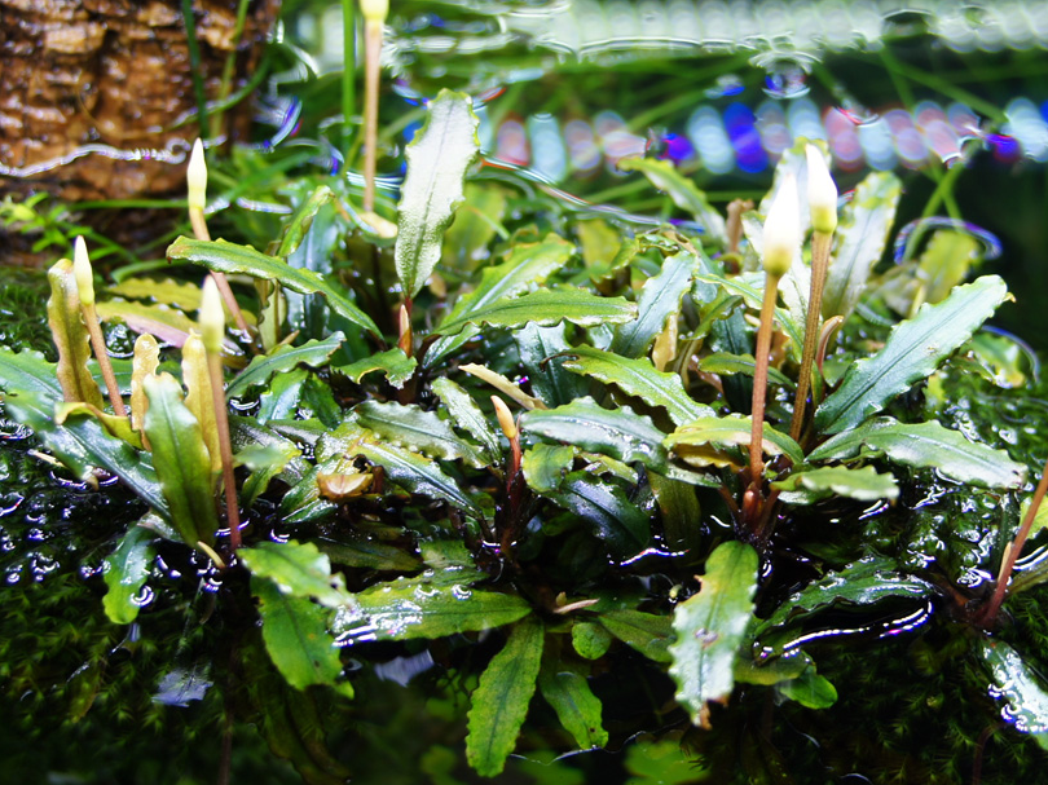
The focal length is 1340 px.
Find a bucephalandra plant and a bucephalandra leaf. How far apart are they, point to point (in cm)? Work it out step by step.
Bucephalandra plant: at (542, 433), depth ~ 18.2 cm
Bucephalandra leaf: at (924, 451), depth ~ 17.5 cm
Gap across the image ~ 5.0 cm
Depth gap = 18.2 - 17.5 = 0.7 cm
Total distance = sqrt(gap across the image**2 + depth gap**2) = sqrt(5.0**2 + 0.7**2) = 5.0 cm
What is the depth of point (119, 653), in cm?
18.4
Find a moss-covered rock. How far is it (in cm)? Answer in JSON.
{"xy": [71, 727], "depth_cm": 17.6}
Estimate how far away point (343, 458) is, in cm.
18.7
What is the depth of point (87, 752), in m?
0.174
